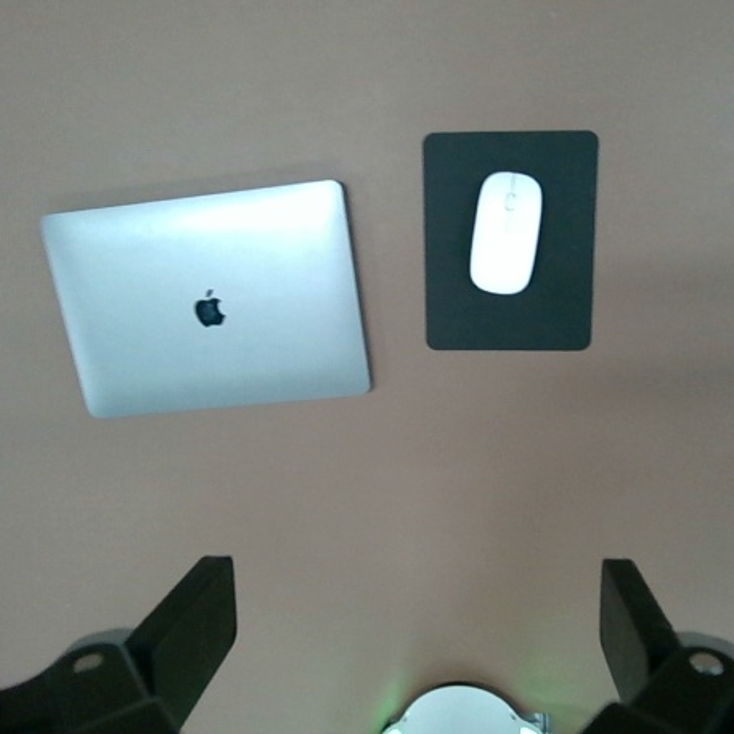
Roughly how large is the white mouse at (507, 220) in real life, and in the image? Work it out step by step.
Physical span ≈ 10.9 cm
Endpoints: (497, 292), (515, 174)
Span in pixels = √((515 - 497)² + (292 - 174)²) = 119 px
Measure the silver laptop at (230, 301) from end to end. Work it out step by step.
Physical span ≈ 30.6 cm
Endpoints: (65, 321), (355, 286)
Span in pixels = √((355 - 65)² + (321 - 286)²) = 292 px
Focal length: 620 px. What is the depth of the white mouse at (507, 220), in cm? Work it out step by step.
Distance from the camera = focal length × physical span / span in pixels = 620 × 10.9 / 119 = 56.8 cm
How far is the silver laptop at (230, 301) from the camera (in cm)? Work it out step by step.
Distance from the camera = focal length × physical span / span in pixels = 620 × 30.6 / 292 = 65.0 cm
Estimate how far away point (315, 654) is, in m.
0.72
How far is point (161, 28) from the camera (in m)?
0.57
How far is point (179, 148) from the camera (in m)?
0.60
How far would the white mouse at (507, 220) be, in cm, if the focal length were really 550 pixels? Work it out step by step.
Distance from the camera = focal length × physical span / span in pixels = 550 × 10.9 / 119 = 50.4 cm
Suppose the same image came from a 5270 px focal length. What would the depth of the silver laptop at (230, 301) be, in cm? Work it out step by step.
Distance from the camera = focal length × physical span / span in pixels = 5270 × 30.6 / 292 = 552.3 cm
